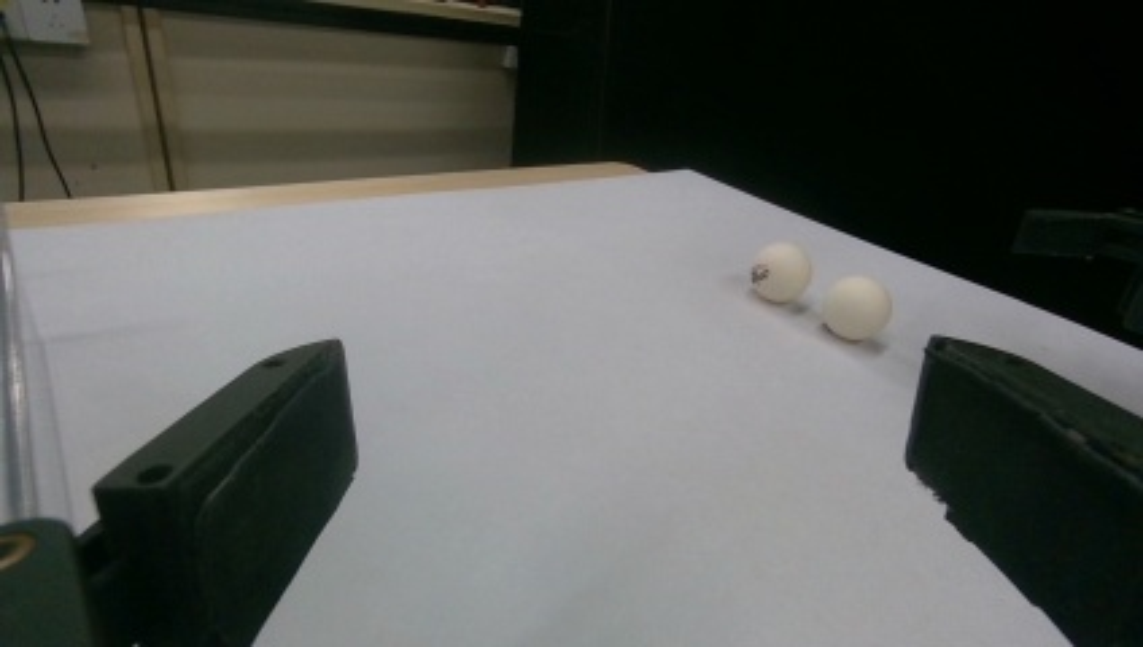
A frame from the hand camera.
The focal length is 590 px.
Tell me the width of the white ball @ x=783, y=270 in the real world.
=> 3.6 cm
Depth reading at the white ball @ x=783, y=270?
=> 37.8 cm
